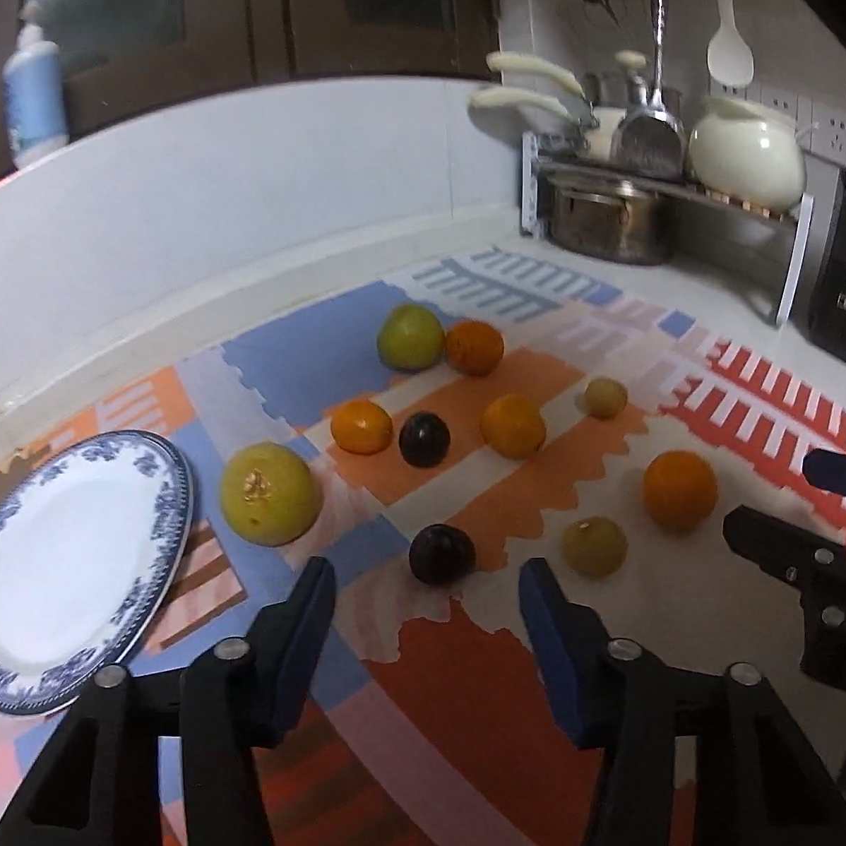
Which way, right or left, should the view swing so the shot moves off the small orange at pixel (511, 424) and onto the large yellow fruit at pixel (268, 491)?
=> Left.
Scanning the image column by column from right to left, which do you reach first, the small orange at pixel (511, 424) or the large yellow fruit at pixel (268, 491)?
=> The small orange.
